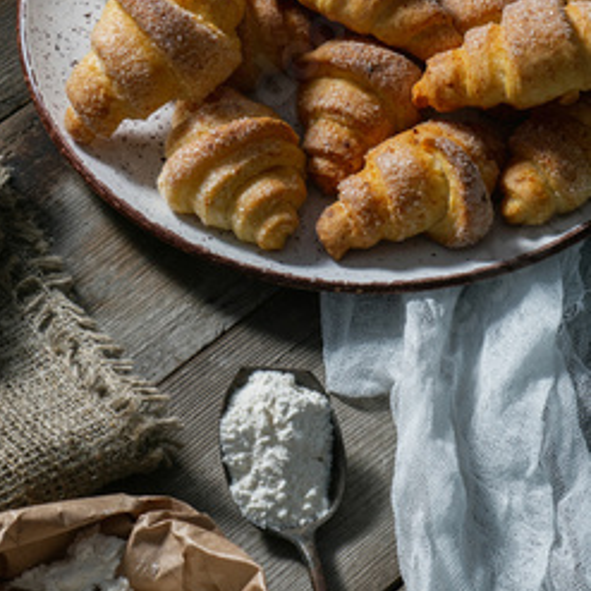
Query: How long is the flour in spoon at pixel (278, 451) in actual size?
Result: 6.1cm
Query: Edge to edge, how wide is the flour in spoon at pixel (278, 451)?
Result: 4.3cm
Query: the depth at the croissant at pixel (163, 34)?
Result: 78.8cm
